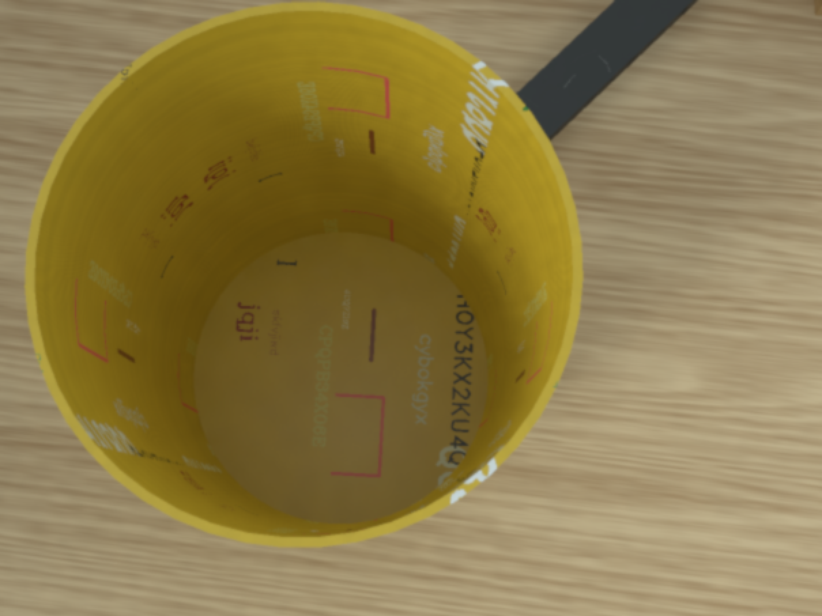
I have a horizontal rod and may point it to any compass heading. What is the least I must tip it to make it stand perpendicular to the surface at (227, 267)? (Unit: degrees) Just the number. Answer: 4
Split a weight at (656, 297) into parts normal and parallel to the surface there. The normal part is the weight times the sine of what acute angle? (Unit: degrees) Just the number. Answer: 90
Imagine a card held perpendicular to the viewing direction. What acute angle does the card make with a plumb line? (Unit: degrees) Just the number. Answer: 79
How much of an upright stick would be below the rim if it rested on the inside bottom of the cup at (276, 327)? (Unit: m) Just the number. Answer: 0.136
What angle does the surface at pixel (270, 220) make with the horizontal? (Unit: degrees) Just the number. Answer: 86
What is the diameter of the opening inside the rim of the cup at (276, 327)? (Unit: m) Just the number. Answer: 0.095
